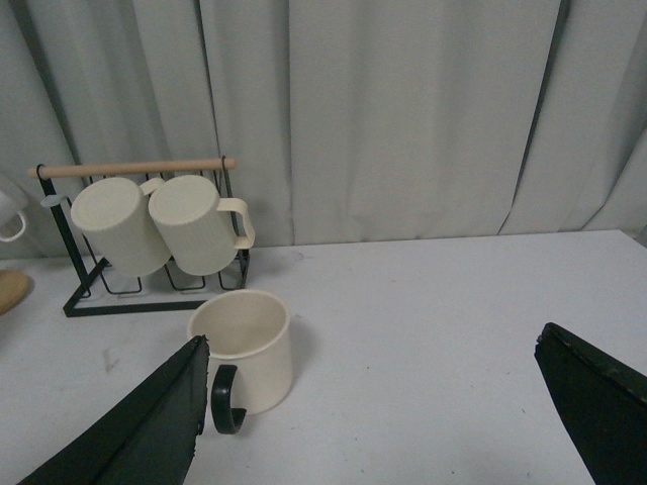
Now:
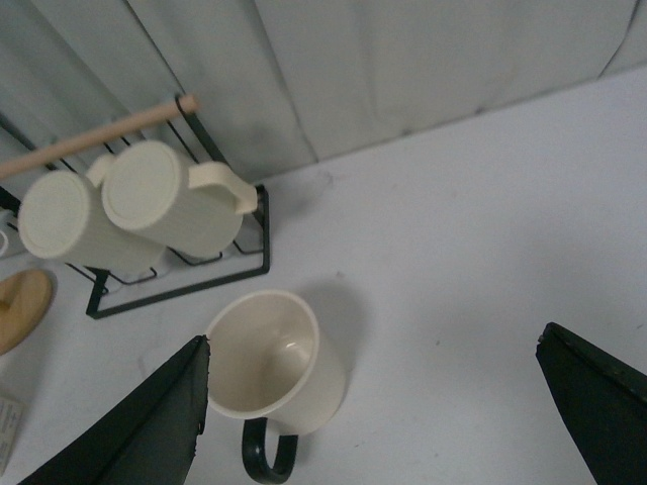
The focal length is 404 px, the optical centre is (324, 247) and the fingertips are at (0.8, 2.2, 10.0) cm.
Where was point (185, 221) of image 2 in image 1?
[200, 234]
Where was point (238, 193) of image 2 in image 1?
[245, 227]
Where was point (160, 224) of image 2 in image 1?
[184, 228]
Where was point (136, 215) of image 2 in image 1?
[171, 216]
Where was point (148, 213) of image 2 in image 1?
[180, 217]
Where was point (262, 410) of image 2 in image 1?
[237, 357]
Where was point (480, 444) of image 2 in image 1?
[391, 434]
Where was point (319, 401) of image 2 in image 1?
[276, 378]
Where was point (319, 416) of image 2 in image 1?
[268, 397]
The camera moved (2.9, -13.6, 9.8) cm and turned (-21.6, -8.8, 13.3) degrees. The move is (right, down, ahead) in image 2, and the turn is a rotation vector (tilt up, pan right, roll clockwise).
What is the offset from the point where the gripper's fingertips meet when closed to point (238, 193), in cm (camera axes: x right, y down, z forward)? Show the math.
Same point in image 1: (245, 227)
Lens distortion: small
Without the rotation = (245, 227) rotated by (21.6, 8.8, -13.3) degrees = (283, 80)
Disparity in y = 80 - 193 = -113 px
Pixels from centre = 80 - 247 = -167 px
Depth = (focal length · move down - pixels from centre · move ahead) / disparity = (404 · (-13.6) - (-167) · 9.8) / (-113) = (-5494.4 - (-1636.6)) / (-113) = -3857.8 / (-113) = 34.1 cm
Right of the camera = (x - centre x) · depth / focal length = (238 - 324) · 34.1 / 404 = -7.3 cm
Down from the camera = (y - centre y) · depth / focal length = (193 - 247) · 34.1 / 404 = -4.6 cm
From the fingertips = (right, down, depth) - fingertips = (-7.3, -4.6, 34.1) - (0.8, 2.2, 10.0) = (-8.1, -6.8, 24.1) cm
Between the fingers? no
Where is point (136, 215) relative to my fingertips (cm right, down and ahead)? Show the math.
Same point in image 1: (171, 216)
Lens distortion: small
Without the rotation = (171, 216) rotated by (21.6, 8.8, -13.3) degrees = (207, 89)
Disparity in y = 89 - 215 = -126 px
Pixels from centre = 89 - 247 = -158 px
Depth = (focal length · move down - pixels from centre · move ahead) / disparity = (404 · (-13.6) - (-158) · 9.8) / (-126) = (-5494.4 - (-1548.4)) / (-126) = -3946 / (-126) = 31.3 cm
Right of the camera = (x - centre x) · depth / focal length = (136 - 324) · 31.3 / 404 = -14.6 cm
Down from the camera = (y - centre y) · depth / focal length = (215 - 247) · 31.3 / 404 = -2.5 cm
From the fingertips = (right, down, depth) - fingertips = (-14.6, -2.5, 31.3) - (0.8, 2.2, 10.0) = (-15.4, -4.7, 21.3) cm
Between the fingers? no
